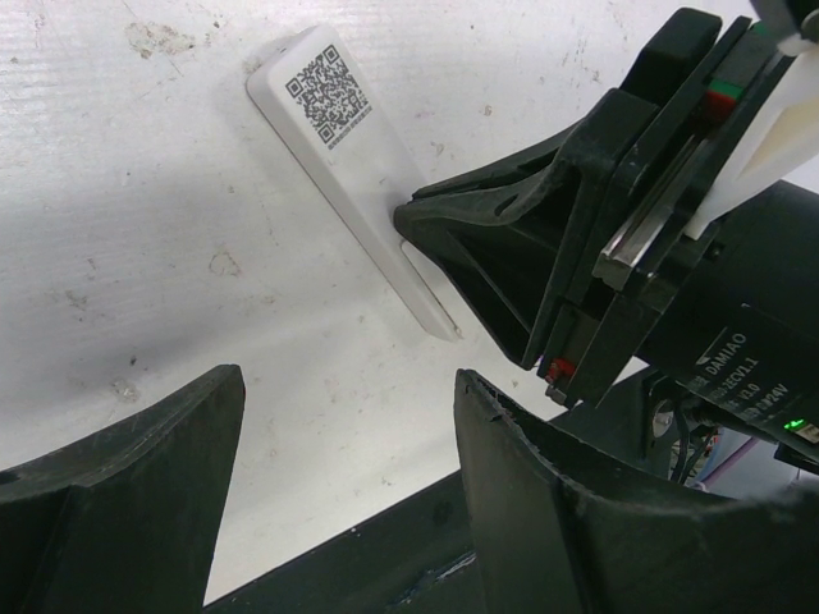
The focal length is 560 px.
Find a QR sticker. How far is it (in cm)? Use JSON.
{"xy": [323, 88], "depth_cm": 20.0}
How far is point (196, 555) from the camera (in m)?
0.110
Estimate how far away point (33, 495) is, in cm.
6.1
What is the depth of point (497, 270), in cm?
18.6
